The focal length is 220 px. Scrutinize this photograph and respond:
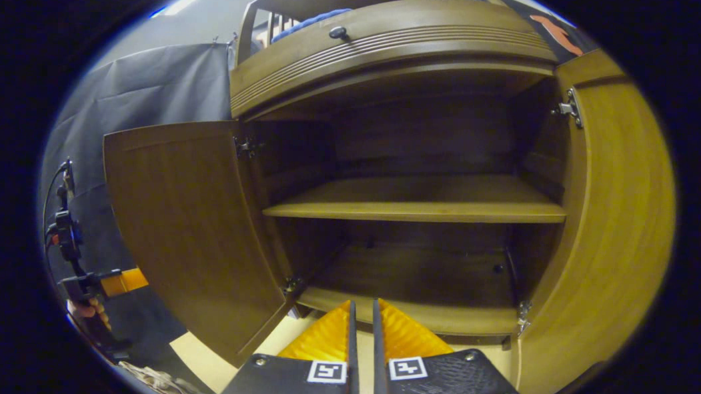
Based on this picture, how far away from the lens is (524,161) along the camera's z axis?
327 millimetres

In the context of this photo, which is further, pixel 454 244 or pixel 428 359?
pixel 454 244

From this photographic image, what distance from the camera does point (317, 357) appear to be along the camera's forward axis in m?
0.069

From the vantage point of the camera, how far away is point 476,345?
0.297m

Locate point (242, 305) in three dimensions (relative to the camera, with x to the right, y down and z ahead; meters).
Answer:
(-0.195, 0.211, 0.296)

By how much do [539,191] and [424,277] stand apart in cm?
36.2

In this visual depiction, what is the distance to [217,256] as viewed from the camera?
27.6cm

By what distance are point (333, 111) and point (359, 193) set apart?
0.947 ft

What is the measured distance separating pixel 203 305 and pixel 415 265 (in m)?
0.516

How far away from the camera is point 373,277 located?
510 millimetres

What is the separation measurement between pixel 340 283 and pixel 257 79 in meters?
0.546

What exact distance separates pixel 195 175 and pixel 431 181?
41.1 centimetres

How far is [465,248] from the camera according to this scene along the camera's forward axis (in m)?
0.551

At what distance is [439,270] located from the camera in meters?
0.497

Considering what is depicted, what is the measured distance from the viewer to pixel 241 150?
0.346 metres

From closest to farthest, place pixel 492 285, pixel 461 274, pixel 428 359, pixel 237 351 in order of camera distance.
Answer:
pixel 428 359 → pixel 237 351 → pixel 492 285 → pixel 461 274

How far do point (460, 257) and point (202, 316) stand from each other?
63.2cm

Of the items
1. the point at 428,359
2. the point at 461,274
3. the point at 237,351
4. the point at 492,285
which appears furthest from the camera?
the point at 461,274

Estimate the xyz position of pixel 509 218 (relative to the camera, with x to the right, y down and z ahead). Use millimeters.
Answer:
(180, 23, 190)

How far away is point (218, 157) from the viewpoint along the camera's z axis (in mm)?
295

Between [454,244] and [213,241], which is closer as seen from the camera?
[213,241]

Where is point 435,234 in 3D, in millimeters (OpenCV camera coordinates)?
(251, 122, 585)

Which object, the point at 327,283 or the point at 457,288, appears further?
the point at 327,283
